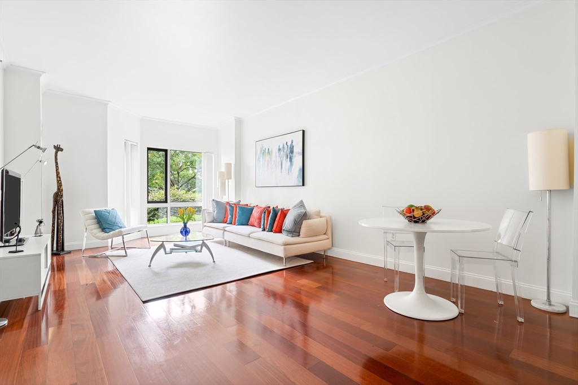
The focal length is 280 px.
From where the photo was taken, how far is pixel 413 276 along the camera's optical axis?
11.4 ft

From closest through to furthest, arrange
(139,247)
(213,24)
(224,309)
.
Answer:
(224,309)
(213,24)
(139,247)

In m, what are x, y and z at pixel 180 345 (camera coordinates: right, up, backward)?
(-0.74, -1.04, -1.91)

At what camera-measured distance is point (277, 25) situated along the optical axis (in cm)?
299

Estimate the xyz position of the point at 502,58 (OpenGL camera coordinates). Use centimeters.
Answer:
(217, 137, -286)

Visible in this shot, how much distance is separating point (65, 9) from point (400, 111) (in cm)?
383

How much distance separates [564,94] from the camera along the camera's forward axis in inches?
99.3

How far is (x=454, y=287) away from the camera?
2979 mm

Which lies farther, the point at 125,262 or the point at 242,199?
the point at 242,199

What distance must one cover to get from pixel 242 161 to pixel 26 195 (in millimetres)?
3888

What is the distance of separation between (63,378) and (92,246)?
4.45 meters

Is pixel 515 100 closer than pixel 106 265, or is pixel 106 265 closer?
pixel 515 100

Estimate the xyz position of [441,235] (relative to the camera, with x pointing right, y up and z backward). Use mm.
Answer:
(1779, -508, -3289)

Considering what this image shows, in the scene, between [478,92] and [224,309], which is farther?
[478,92]

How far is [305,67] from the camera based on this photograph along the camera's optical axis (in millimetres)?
4004

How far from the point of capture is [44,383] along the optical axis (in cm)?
152

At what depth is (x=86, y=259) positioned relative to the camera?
4426 millimetres

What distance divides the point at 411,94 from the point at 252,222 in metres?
3.39

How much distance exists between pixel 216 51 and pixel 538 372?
4.12 meters

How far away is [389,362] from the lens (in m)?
1.71

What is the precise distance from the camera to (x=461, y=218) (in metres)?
3.12

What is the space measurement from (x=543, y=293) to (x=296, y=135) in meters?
3.95

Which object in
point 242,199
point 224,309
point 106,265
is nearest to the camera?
point 224,309
